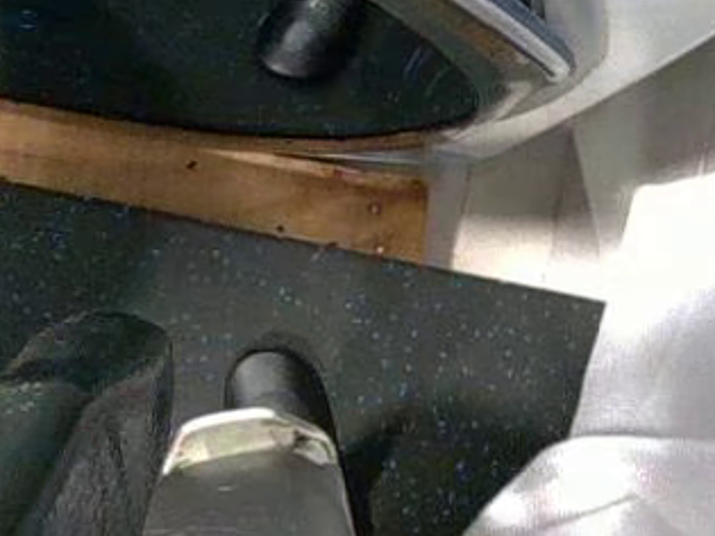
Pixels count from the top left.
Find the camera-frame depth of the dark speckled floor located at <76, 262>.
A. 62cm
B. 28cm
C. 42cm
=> A. 62cm
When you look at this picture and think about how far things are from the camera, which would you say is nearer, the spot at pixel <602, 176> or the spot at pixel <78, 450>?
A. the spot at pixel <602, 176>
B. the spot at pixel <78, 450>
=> B. the spot at pixel <78, 450>
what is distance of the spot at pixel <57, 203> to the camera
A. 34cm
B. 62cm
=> B. 62cm
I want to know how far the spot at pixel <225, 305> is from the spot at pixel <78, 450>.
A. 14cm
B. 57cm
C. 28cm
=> B. 57cm
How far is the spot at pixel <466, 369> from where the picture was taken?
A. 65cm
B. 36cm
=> A. 65cm
